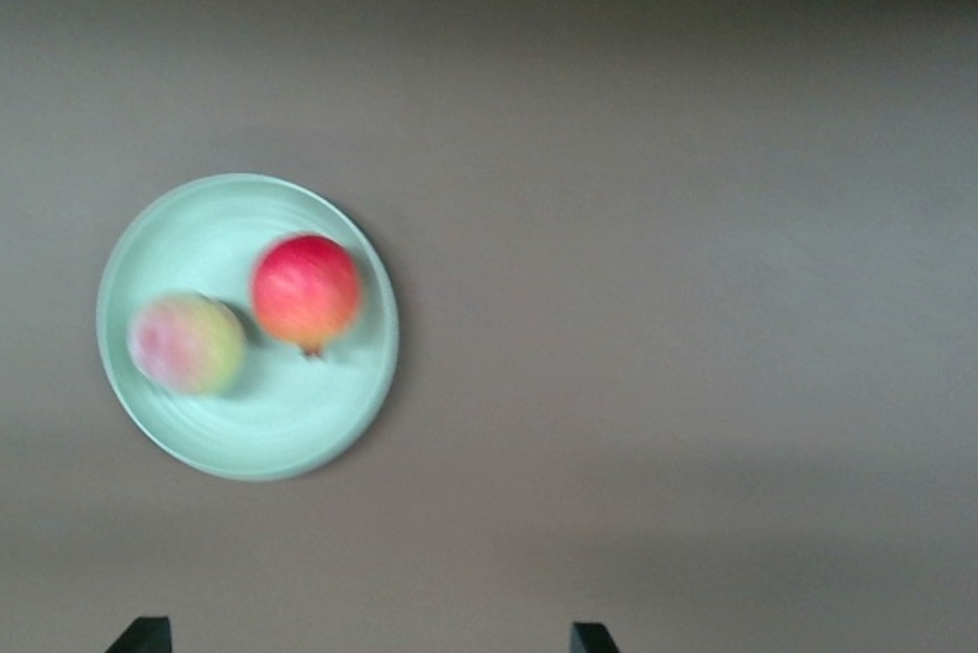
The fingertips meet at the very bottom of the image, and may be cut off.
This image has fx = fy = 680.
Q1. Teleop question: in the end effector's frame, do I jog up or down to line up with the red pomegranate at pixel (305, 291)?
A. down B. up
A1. B

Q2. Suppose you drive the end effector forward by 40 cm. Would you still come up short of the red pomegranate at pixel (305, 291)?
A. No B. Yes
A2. A

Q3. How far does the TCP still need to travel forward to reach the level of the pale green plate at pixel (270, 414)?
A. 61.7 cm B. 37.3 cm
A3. B

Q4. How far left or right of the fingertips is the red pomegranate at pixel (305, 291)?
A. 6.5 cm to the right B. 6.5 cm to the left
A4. B

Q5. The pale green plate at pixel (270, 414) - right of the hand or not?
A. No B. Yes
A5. A

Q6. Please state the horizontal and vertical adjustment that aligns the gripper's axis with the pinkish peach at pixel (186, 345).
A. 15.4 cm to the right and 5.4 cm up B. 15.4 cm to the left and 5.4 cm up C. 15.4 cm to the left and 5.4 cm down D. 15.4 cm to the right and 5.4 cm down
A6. B

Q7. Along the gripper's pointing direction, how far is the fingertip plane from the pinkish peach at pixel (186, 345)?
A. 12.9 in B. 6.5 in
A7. A

